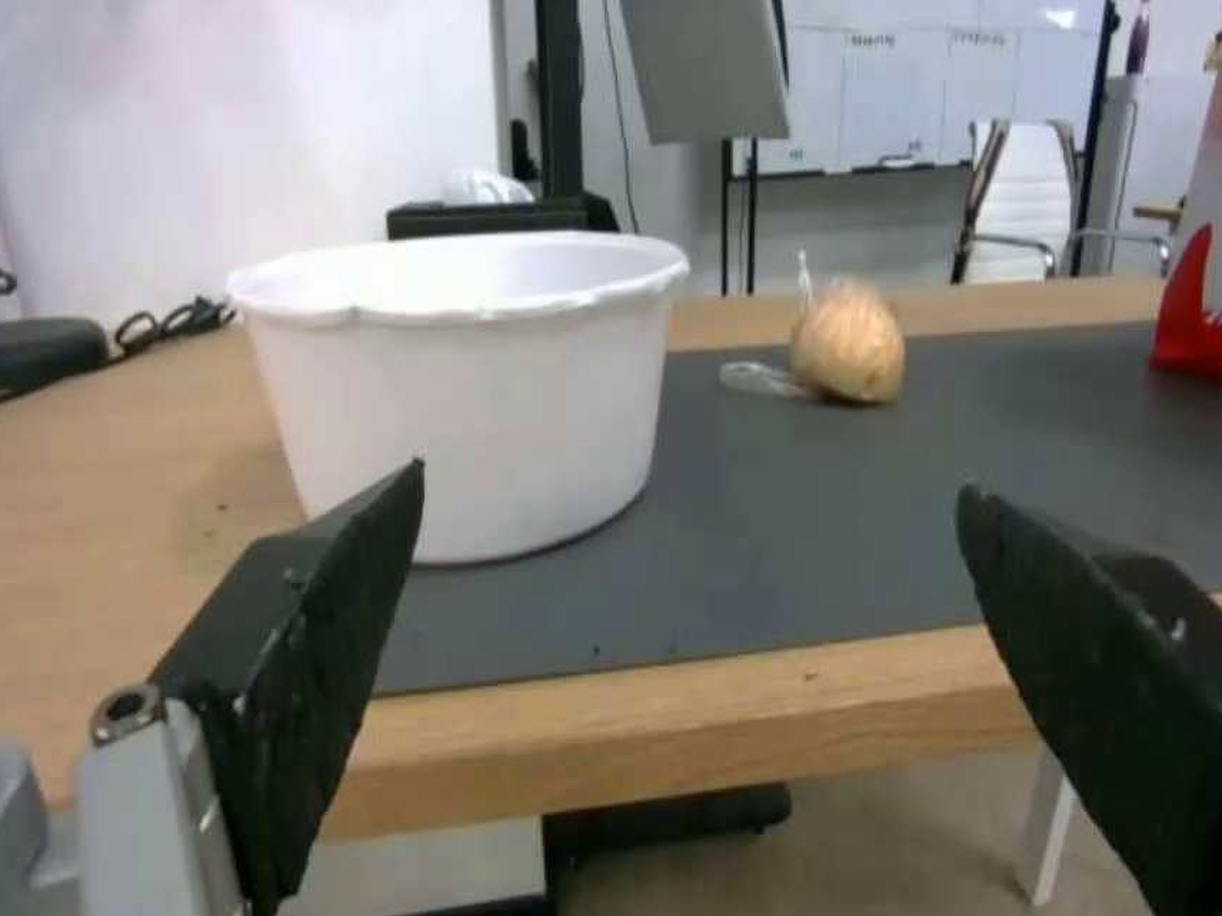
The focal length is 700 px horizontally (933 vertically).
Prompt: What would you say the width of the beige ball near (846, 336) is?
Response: My estimate is 7.5 centimeters.

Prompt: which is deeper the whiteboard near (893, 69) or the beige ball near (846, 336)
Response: The more distant is the whiteboard.

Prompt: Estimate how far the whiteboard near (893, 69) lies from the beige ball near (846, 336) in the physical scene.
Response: Around 270.7 centimeters, point to point.

